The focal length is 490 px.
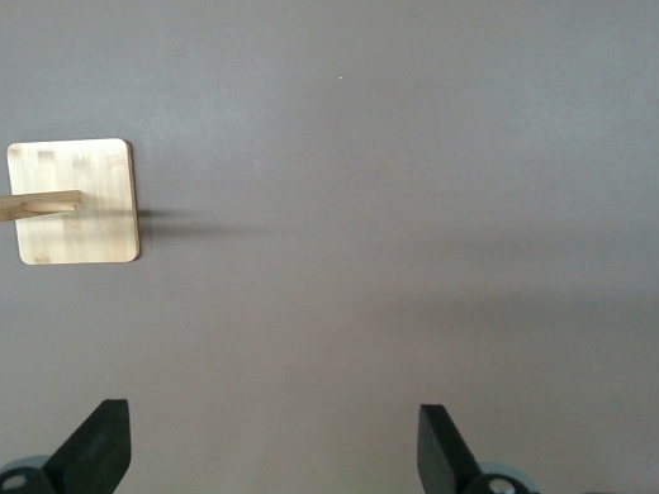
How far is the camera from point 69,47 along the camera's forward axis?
0.602 m

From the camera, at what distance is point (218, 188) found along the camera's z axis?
2.070 feet

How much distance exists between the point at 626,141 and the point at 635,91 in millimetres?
60

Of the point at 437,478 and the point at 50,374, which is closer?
the point at 437,478

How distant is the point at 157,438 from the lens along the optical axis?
68.3cm

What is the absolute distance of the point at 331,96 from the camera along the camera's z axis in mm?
615

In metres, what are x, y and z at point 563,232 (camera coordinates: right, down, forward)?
(0.300, -0.019, 0.643)

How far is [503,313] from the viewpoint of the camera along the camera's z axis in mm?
659

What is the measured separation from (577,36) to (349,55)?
0.277 m

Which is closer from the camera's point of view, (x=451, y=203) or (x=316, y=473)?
(x=451, y=203)

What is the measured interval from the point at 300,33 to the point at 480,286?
1.299 feet

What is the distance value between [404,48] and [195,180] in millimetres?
310

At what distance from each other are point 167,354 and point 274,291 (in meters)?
0.173

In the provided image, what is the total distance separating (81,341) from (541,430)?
64.5 cm

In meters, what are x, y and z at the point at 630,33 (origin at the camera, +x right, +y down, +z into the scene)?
(0.364, -0.258, 0.607)

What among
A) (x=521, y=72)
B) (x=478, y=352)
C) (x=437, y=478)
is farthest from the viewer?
(x=478, y=352)

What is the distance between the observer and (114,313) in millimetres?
655

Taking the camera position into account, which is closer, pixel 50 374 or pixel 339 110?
pixel 339 110

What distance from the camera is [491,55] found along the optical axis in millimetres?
609

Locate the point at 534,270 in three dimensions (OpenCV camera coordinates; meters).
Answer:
(0.265, 0.031, 0.650)

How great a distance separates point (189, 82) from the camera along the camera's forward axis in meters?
0.611

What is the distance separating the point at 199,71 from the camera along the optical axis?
609 millimetres

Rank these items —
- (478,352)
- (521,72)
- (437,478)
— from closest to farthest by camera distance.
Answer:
(437,478), (521,72), (478,352)
